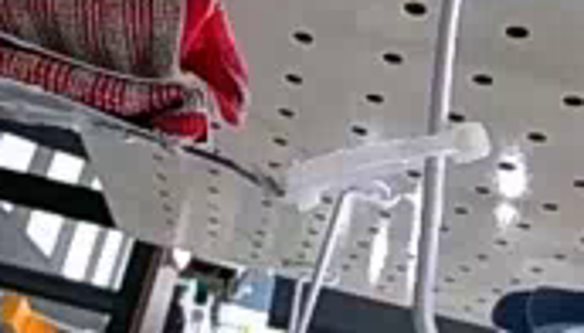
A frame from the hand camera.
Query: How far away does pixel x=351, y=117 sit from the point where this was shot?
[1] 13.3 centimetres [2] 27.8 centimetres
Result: 2
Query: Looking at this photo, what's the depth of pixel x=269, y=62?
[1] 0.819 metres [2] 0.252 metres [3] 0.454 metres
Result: 2
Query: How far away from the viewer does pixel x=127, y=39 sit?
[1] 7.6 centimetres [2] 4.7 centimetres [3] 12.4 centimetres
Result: 3
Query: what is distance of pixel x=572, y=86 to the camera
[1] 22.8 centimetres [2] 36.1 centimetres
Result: 1
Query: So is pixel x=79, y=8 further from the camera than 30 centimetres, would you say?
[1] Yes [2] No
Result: 2
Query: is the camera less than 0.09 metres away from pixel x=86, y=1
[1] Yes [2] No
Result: 2
